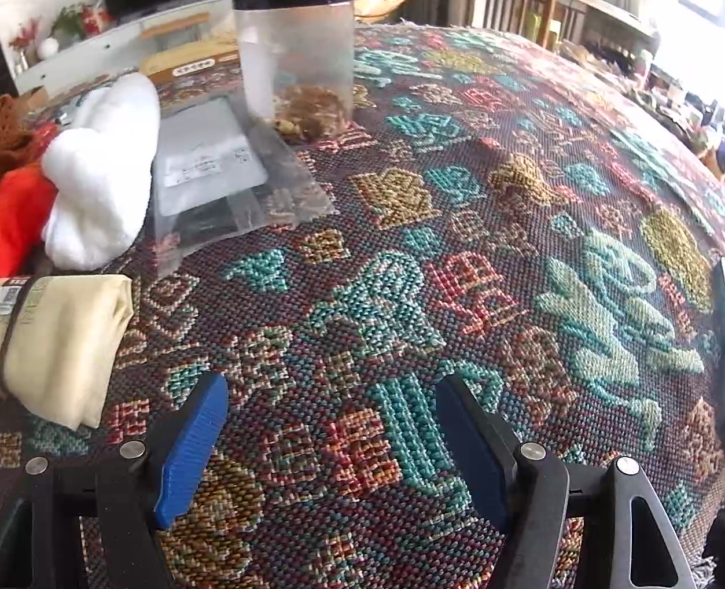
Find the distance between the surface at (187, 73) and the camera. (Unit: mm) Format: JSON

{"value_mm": 340}

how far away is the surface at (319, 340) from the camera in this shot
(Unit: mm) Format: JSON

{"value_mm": 150}

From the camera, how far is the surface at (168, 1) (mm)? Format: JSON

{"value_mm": 1658}

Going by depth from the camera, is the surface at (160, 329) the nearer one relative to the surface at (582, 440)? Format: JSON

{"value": false}

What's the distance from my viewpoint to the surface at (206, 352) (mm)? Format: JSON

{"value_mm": 143}

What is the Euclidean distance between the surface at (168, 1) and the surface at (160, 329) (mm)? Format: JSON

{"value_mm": 2942}

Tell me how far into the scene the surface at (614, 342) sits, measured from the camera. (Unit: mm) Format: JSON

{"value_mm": 151}

